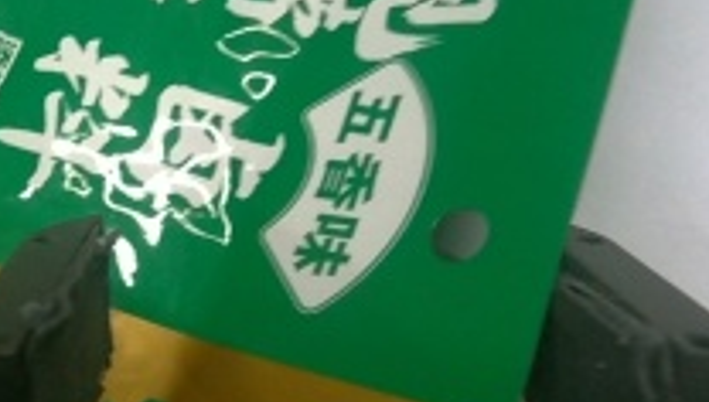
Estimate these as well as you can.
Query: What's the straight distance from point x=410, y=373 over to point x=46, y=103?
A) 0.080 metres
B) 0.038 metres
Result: A
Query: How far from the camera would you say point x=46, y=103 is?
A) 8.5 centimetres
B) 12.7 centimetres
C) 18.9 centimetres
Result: B
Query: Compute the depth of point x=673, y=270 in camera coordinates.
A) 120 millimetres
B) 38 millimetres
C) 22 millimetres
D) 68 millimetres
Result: A
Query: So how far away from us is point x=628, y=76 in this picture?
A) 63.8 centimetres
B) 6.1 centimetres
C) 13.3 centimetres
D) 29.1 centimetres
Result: C
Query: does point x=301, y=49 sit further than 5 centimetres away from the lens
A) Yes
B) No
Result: A
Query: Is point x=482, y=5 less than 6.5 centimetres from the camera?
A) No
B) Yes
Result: A
